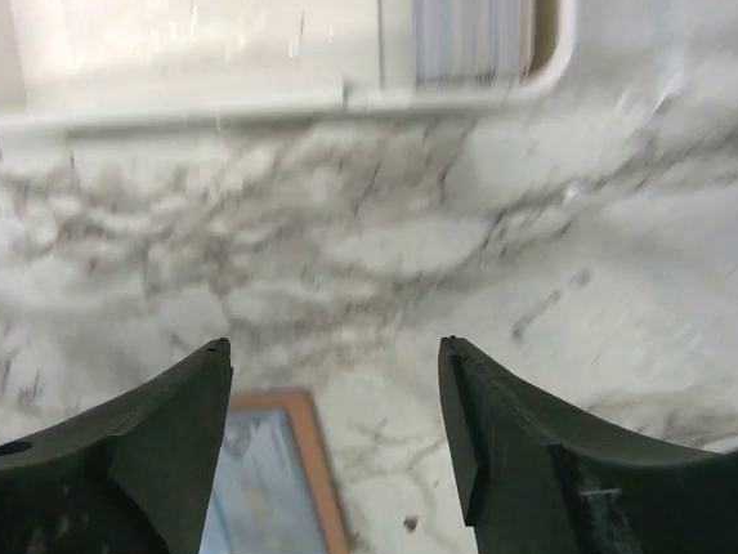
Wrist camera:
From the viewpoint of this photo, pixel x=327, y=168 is 233 mm away.
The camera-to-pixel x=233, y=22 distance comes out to 225 mm.
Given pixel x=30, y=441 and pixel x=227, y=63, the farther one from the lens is pixel x=227, y=63.
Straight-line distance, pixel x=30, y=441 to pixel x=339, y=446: 203 mm.
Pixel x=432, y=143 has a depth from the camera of 219 mm.
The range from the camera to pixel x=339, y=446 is 267 mm.
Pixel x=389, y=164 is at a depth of 226 mm.
